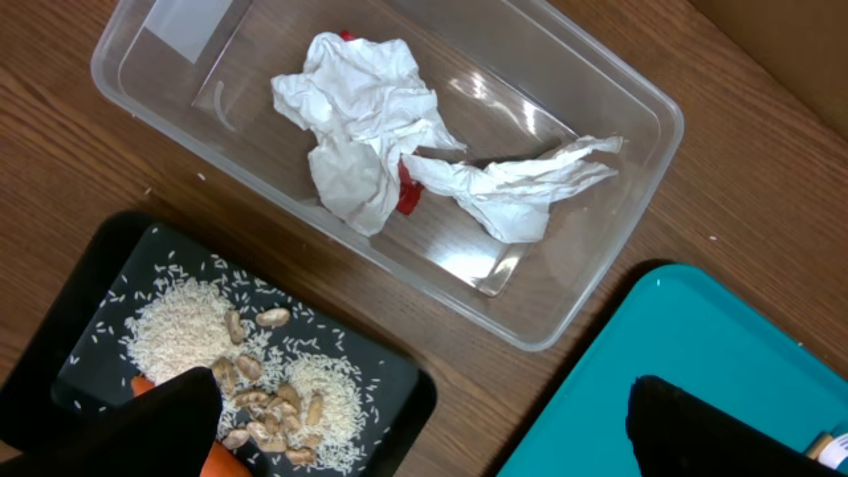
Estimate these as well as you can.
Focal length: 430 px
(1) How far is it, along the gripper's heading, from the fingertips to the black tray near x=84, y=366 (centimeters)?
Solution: 18.1 cm
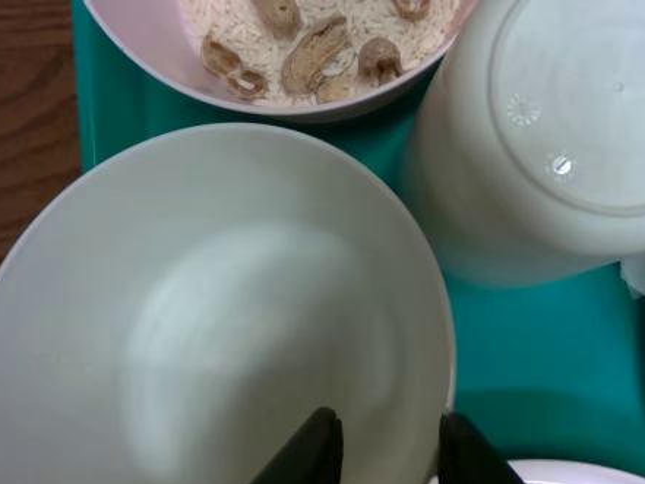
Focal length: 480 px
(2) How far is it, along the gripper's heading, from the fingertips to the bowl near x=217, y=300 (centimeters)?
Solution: 5.1 cm
